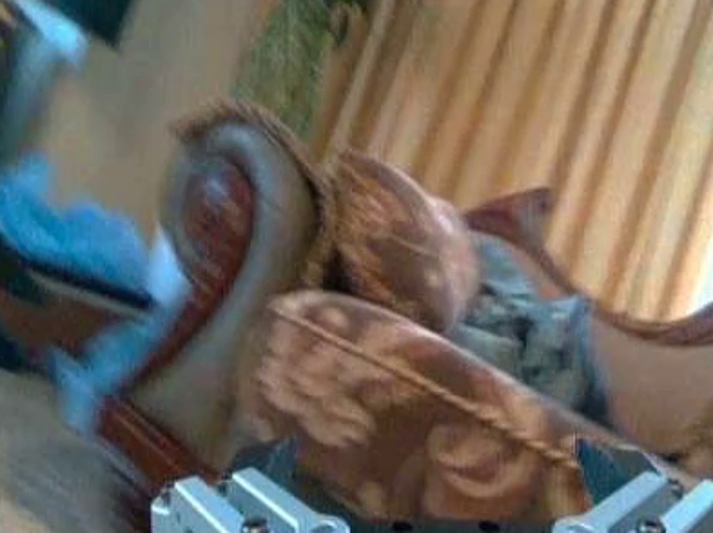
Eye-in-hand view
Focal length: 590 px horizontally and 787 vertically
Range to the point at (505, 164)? About 2465 mm.
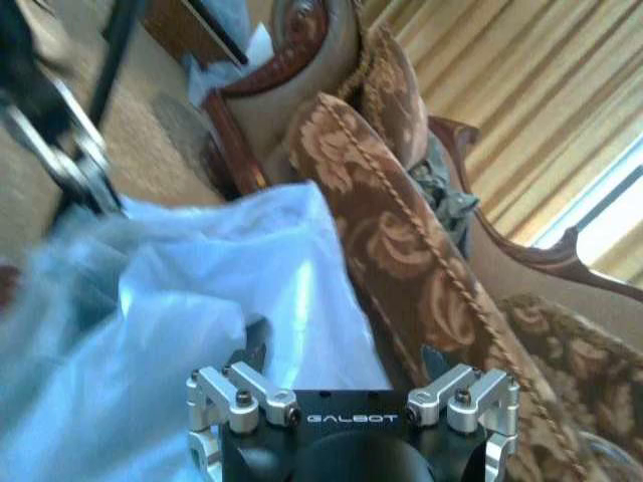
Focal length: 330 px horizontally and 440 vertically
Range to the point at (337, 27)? About 933 mm.
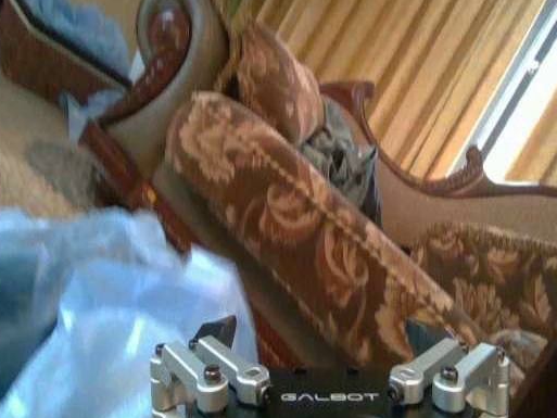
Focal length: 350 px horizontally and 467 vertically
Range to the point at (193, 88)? About 1045 mm.
